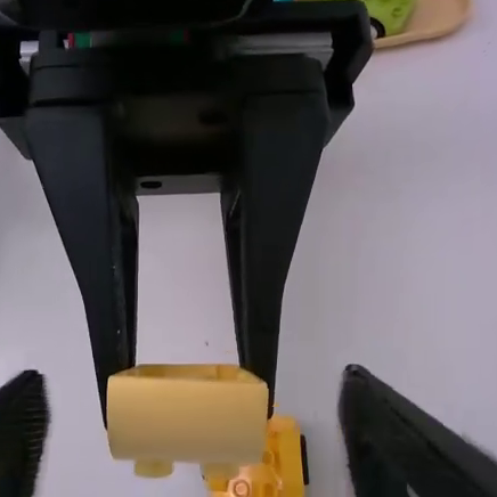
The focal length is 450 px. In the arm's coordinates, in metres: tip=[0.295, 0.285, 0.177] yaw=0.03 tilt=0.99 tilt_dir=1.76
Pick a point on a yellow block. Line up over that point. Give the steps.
Yellow block: at (188, 423)
Where the gripper would land: (192, 393)
Offset right in the picture ~ 0.000 m
Offset up in the picture ~ -0.007 m
Picture right, in the arm's axes = (cos(yaw), sin(yaw)) = (cos(0.03), sin(0.03)) = (1.000, 0.030)
Picture up, in the arm's axes = (-sin(yaw), cos(yaw)) = (-0.030, 1.000)
Move = offset right * picture right + offset up * picture up = 0.000 * (1.000, 0.030) + (-0.007) * (-0.030, 1.000) = (0.000, -0.007) m
New position = tip + move = (0.295, 0.285) + (0.000, -0.007) = (0.295, 0.278) m
Length of the move = sqrt(0.000**2 + (-0.007)**2) = 0.007 m
Lined up before moving (within 0.02 m)? 0.007 < 0.02, so yes
